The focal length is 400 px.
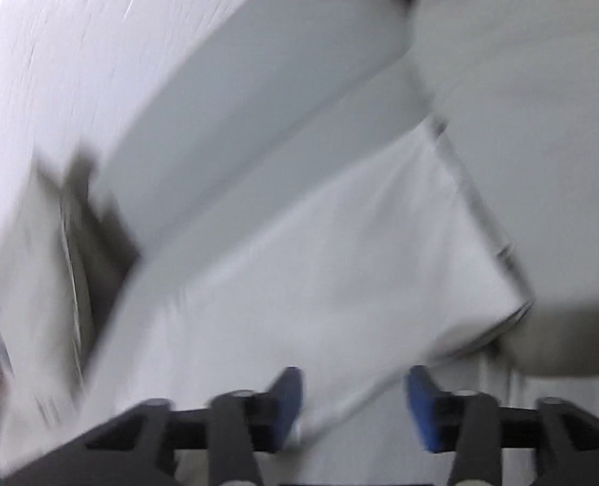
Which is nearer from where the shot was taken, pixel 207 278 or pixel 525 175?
pixel 525 175

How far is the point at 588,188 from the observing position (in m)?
0.160

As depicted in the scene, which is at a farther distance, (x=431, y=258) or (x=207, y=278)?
(x=207, y=278)

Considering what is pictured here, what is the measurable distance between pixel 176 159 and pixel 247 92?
9.72 inches

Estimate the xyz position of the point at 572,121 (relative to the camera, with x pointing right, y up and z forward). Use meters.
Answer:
(0.148, 0.072, 0.179)

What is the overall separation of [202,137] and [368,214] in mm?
562

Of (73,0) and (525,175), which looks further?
(73,0)

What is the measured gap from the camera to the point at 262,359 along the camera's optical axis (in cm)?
31.9

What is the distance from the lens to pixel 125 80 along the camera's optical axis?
90.9 cm

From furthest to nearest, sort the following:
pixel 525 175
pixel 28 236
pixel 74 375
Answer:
pixel 28 236, pixel 74 375, pixel 525 175

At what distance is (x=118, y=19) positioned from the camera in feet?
2.581

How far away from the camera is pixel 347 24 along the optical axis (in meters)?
0.608

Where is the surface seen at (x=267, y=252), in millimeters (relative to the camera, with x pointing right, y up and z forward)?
(-37, -11, 463)

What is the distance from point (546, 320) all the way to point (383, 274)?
0.138 m

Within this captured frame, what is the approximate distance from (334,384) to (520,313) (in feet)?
0.415

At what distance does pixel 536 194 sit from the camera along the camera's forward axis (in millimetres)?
192

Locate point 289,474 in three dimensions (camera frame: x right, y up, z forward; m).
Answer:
(-0.010, -0.143, 0.220)

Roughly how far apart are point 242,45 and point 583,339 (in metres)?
0.728

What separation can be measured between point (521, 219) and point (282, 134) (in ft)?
1.967

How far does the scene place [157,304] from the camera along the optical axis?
27.18 inches

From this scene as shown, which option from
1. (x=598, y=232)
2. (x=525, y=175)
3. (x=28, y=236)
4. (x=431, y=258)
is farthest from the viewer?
(x=28, y=236)

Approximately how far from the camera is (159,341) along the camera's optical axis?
506mm

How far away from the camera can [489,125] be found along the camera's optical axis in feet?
0.849
